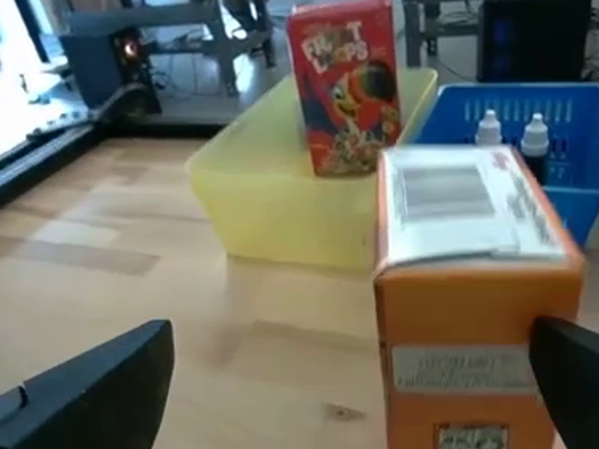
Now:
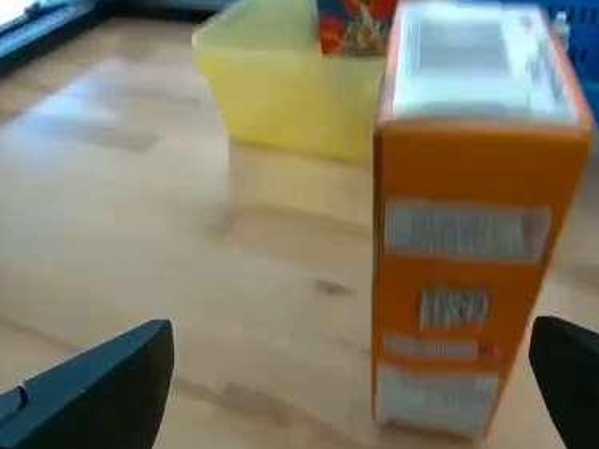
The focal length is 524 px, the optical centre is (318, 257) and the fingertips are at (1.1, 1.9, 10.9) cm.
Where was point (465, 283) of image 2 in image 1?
[481, 419]
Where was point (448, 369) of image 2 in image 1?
out of view
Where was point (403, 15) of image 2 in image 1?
[386, 160]
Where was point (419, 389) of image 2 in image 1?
out of view
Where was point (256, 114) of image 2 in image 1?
[252, 231]
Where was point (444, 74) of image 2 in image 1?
[432, 219]
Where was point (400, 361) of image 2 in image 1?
out of view
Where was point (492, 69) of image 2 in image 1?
[476, 212]
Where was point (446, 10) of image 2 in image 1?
[424, 155]
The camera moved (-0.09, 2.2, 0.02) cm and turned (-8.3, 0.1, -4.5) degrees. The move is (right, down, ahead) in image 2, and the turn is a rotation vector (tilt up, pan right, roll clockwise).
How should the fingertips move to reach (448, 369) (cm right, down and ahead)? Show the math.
Same point in image 1: out of view, so can't triangulate
Estimated depth ≈ 15.1 cm
Right of the camera = (x − centre x) × depth / focal length = (448 − 318) × 15.1 / 524 = 3.7 cm
Down from the camera = (y − centre y) × depth / focal length = (369 − 257) × 15.1 / 524 = 3.2 cm
Offset = (right, down, depth) − fingertips = (3.7, 3.2, 15.1) − (1.1, 1.9, 10.9) = (2.6, 1.3, 4.2) cm
Is that point where the fingertips would close? no
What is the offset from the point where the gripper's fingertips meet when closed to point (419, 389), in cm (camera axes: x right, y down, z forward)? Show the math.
Same point in image 1: out of view, so can't triangulate
Estimated depth ≈ 16.2 cm
Right of the camera = (x − centre x) × depth / focal length = (419 − 318) × 16.2 / 524 = 3.1 cm
Down from the camera = (y − centre y) × depth / focal length = (389 − 257) × 16.2 / 524 = 4.1 cm
Offset = (right, down, depth) − fingertips = (3.1, 4.1, 16.2) − (1.1, 1.9, 10.9) = (2.0, 2.2, 5.3) cm
Is that point where the fingertips would close? no
